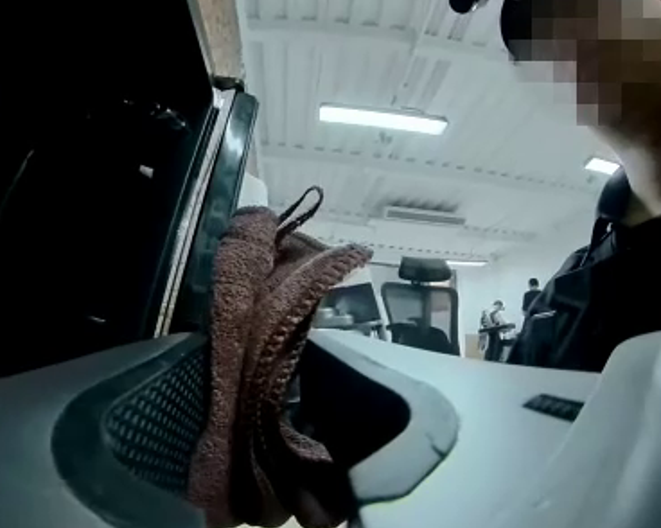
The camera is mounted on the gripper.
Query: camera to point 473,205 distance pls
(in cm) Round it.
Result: 409 cm
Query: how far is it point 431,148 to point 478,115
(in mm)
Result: 652 mm
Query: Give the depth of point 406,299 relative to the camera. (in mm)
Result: 1754 mm
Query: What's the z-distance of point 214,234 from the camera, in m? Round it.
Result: 0.31 m
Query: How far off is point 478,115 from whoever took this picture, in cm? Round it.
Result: 243 cm
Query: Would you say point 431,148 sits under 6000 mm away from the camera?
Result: yes
